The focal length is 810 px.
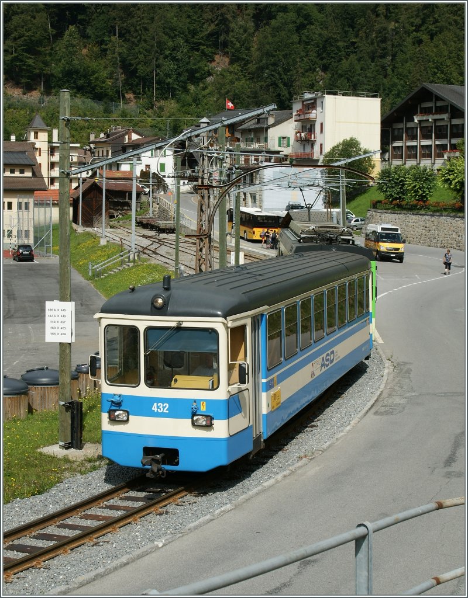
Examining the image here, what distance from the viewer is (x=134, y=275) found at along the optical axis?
145 ft

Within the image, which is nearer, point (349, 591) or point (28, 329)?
point (349, 591)

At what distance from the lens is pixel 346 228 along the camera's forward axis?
26.1 metres

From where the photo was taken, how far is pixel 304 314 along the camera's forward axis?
570 inches

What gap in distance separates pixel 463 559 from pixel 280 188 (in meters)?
64.6

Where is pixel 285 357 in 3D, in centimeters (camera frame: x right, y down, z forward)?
(85, 96, 1321)

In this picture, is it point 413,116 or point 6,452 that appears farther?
point 413,116

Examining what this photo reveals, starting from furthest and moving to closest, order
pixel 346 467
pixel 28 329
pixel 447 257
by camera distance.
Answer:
pixel 447 257, pixel 28 329, pixel 346 467

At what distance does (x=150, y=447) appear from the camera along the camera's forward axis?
36.3 feet

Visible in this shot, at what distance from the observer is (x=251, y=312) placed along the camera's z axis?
1162 centimetres

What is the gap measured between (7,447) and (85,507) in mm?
3561

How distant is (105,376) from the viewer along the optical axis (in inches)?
449

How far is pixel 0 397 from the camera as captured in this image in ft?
39.3

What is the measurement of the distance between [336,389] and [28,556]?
11.5 m

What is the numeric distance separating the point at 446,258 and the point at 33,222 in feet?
120

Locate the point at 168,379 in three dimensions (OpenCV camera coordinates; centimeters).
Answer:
(-90, 111, 1102)

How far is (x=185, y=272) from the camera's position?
139ft

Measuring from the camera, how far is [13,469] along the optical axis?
12312mm

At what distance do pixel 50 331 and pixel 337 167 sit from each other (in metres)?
7.24

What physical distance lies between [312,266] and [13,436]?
6589 millimetres

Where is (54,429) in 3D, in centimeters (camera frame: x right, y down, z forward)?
(-341, 248, 1527)

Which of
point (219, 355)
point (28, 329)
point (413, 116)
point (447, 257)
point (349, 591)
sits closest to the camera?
point (349, 591)
